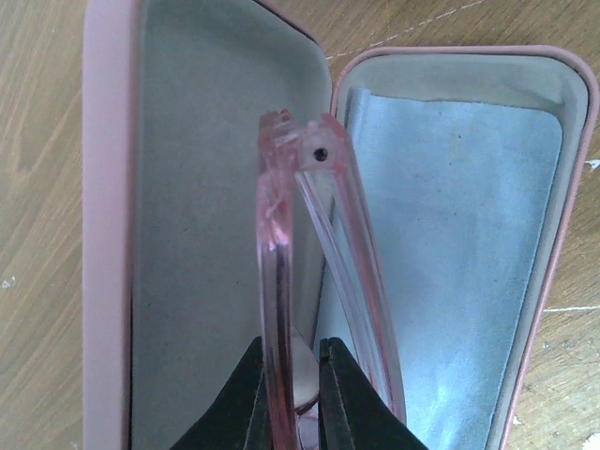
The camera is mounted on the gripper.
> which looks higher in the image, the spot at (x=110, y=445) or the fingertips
The fingertips are higher in the image.
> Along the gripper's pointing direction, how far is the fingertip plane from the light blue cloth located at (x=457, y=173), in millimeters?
40 mm along the approach axis.
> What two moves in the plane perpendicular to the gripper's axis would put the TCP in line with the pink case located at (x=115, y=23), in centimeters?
Aligning the claw with the pink case located at (x=115, y=23) in the tool frame takes 3.7 cm to the left and 7.7 cm up.
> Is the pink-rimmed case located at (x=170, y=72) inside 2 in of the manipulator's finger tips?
No
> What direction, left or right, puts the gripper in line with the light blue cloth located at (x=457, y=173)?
right
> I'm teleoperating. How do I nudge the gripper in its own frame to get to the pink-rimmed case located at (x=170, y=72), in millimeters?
You'd move 29 mm to the left, 68 mm up and 18 mm forward.
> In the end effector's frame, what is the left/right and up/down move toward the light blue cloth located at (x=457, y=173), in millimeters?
The sideways and vertical offset from the gripper's axis to the light blue cloth located at (x=457, y=173) is 49 mm to the right and 38 mm up.
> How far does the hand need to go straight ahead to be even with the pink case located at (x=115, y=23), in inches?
0.4 in from the fingertips.
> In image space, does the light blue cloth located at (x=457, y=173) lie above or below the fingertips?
The light blue cloth located at (x=457, y=173) appears above the fingertips in the photo.
